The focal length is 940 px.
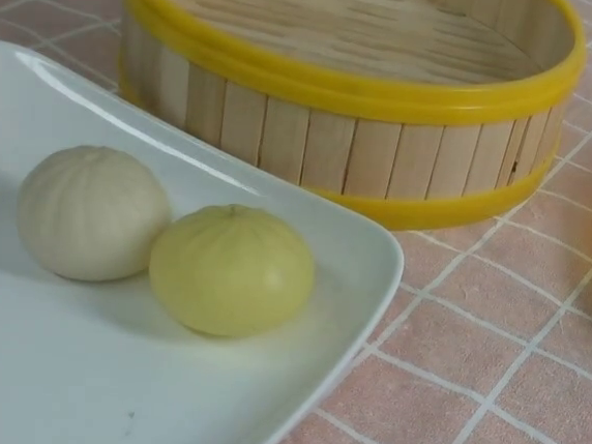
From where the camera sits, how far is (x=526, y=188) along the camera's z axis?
0.436 m

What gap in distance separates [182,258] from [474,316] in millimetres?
119

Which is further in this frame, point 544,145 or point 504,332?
point 544,145

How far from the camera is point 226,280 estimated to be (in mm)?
313

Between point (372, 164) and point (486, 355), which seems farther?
point (372, 164)

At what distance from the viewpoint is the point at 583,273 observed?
0.400 meters

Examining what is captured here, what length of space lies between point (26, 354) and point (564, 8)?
1.034 ft

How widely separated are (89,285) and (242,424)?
8.9cm

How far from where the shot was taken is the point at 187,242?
1.059ft

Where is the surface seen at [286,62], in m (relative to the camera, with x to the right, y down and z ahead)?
(-0.003, -0.063, 0.383)

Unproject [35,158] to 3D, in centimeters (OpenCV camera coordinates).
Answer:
(-10.8, -2.6, 41.3)

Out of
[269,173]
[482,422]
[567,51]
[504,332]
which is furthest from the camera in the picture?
[567,51]

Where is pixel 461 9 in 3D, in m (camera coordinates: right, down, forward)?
(0.096, -0.124, 0.552)

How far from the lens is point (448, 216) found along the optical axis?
414 millimetres

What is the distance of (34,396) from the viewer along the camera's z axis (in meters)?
0.306

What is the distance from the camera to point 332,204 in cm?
37.6

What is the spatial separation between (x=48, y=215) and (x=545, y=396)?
0.613ft

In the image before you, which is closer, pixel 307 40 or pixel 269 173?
pixel 269 173

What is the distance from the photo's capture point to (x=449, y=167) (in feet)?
1.308

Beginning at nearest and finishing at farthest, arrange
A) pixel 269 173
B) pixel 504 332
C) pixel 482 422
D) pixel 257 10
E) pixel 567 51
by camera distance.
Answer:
1. pixel 482 422
2. pixel 504 332
3. pixel 269 173
4. pixel 567 51
5. pixel 257 10

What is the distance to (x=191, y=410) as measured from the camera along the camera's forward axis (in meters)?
0.305

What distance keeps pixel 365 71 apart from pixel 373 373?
19.5 centimetres

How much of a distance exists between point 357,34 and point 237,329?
24.4 centimetres
